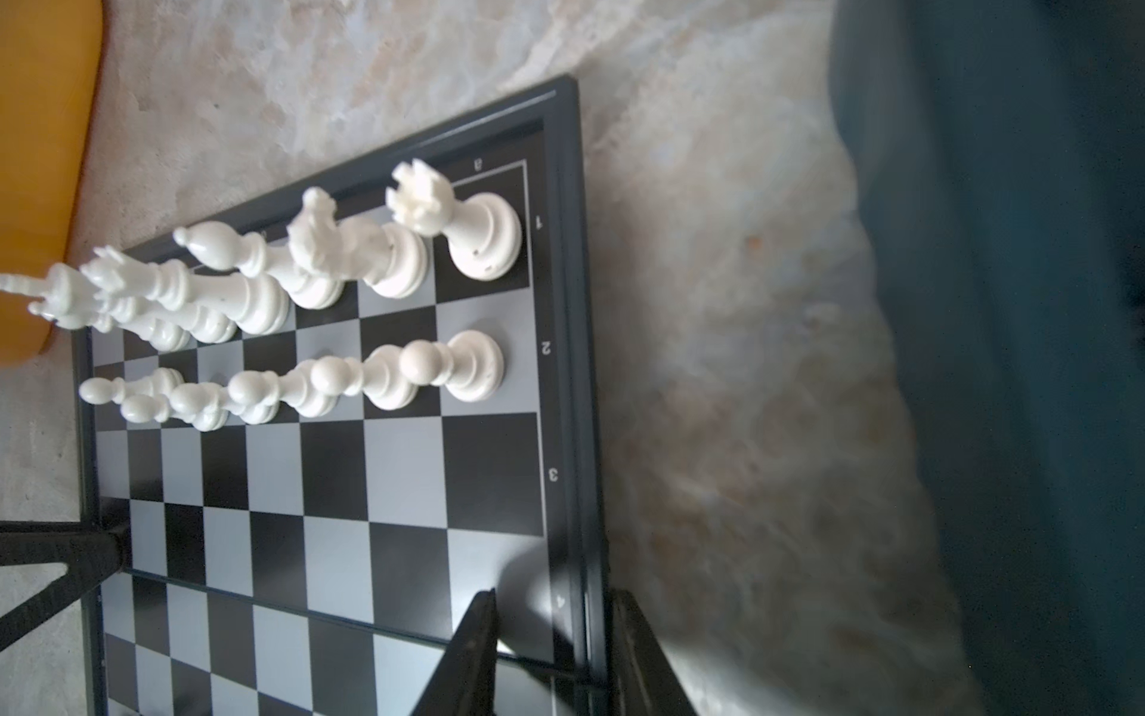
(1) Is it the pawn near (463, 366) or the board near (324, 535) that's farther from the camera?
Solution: the board
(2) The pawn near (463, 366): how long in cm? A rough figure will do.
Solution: 2 cm
